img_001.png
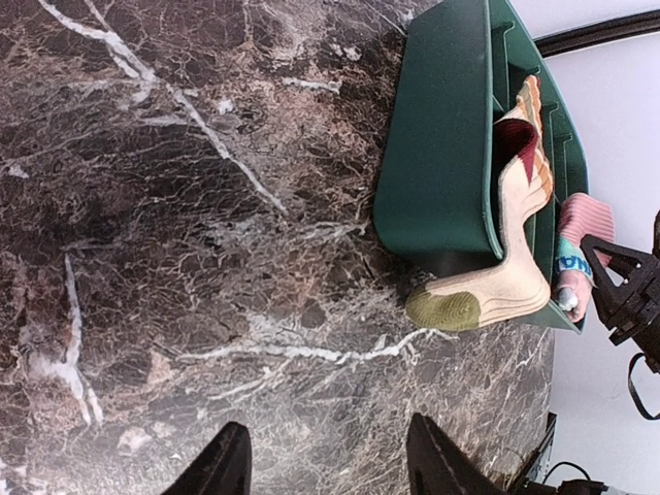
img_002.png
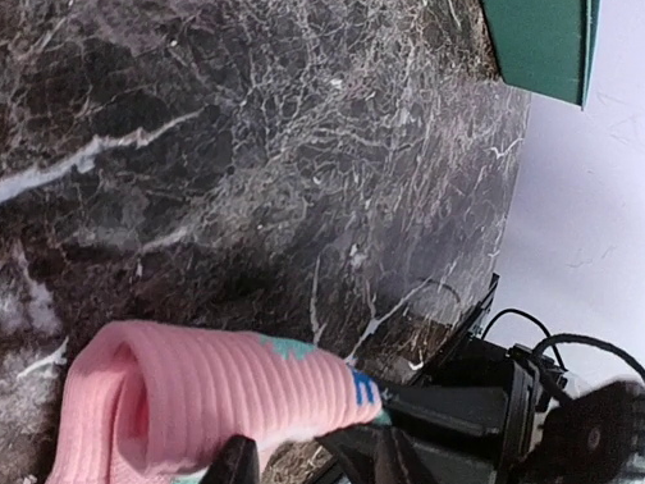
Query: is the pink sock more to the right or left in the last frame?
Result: Left
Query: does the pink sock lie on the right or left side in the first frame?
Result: Right
